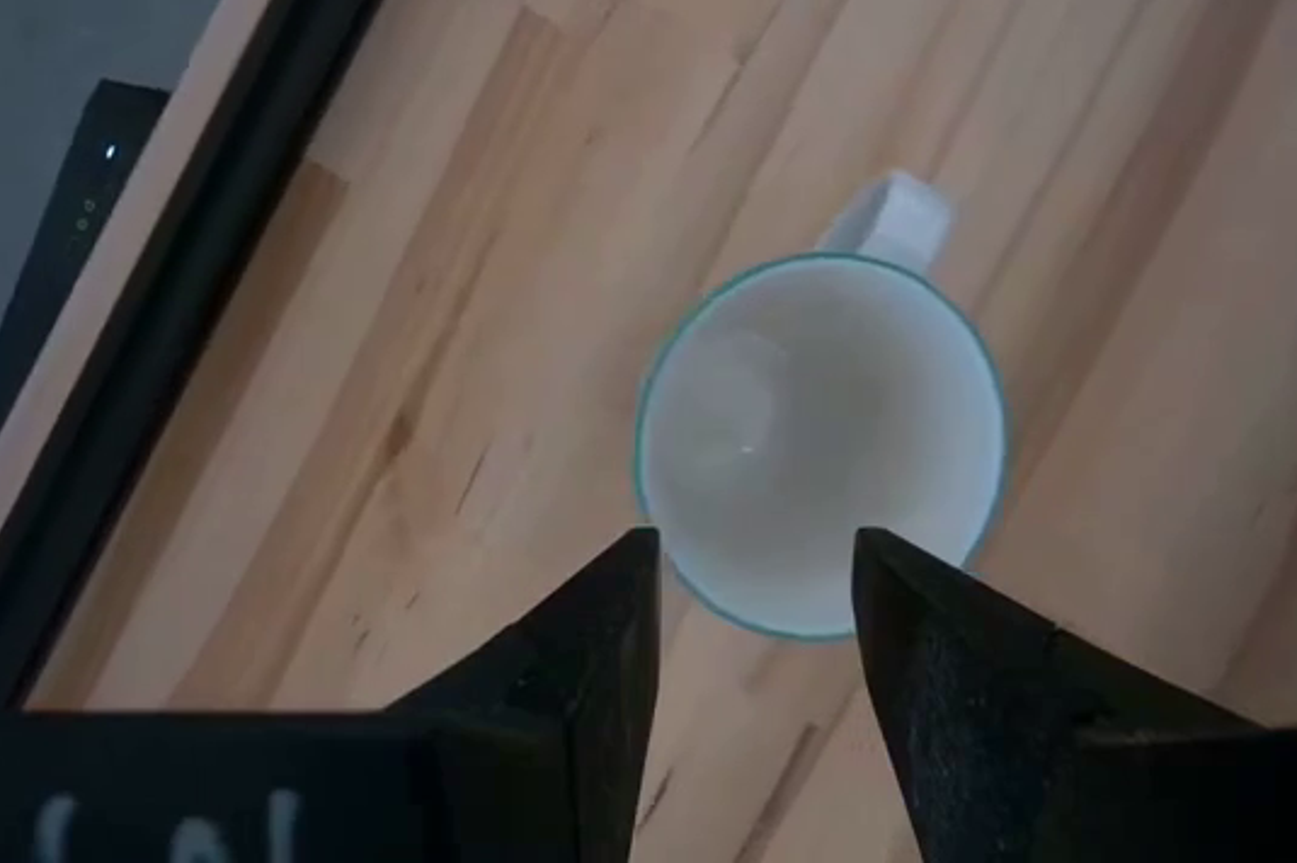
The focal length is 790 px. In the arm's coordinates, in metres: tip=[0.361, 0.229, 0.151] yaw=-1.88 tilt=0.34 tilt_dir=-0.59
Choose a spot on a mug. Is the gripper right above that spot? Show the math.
Mug: at (820, 425)
Spot straight below the gripper: (720, 519)
Gap right in the picture: about 0.022 m
Gap up in the picture: about 0.021 m
Picture right, in the arm's axes = (cos(yaw), sin(yaw)) = (cos(-1.88), sin(-1.88)) = (-0.304, -0.953)
Picture up, in the arm's axes = (-sin(yaw), cos(yaw)) = (0.953, -0.304)
Move = gap right * picture right + gap up * picture up = 0.022 * (-0.304, -0.953) + 0.021 * (0.953, -0.304) = (0.013, -0.027) m
New position = tip + move = (0.361, 0.229) + (0.013, -0.027) = (0.374, 0.202) m
Length of the move = sqrt(0.013^2 + (-0.027)^2) = 0.030 m
Lined up (within 0.02 m)? 0.030 >= 0.02, so no
